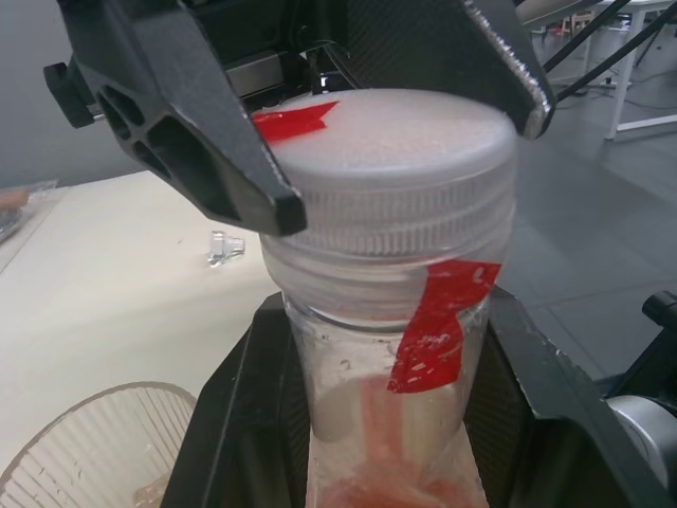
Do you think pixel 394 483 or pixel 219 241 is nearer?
pixel 394 483

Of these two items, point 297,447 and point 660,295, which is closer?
point 297,447

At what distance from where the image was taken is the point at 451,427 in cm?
6.8

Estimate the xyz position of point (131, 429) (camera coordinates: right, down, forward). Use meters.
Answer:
(-0.084, 0.071, 0.169)

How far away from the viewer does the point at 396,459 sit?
0.070 meters

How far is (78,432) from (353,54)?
6.48 inches

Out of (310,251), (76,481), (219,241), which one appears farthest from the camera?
(219,241)

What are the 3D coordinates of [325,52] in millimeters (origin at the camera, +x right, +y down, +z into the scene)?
(-3, -47, 98)

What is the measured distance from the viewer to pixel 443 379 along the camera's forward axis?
61mm

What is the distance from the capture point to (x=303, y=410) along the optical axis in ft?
0.220

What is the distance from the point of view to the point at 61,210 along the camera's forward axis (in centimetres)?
54.4

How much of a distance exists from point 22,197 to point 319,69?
57.6 cm

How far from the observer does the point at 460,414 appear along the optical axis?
67 millimetres

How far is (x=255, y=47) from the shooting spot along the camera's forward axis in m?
0.099

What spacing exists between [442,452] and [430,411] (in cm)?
1.3

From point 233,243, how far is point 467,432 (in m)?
0.357

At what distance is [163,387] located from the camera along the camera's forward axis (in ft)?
0.540
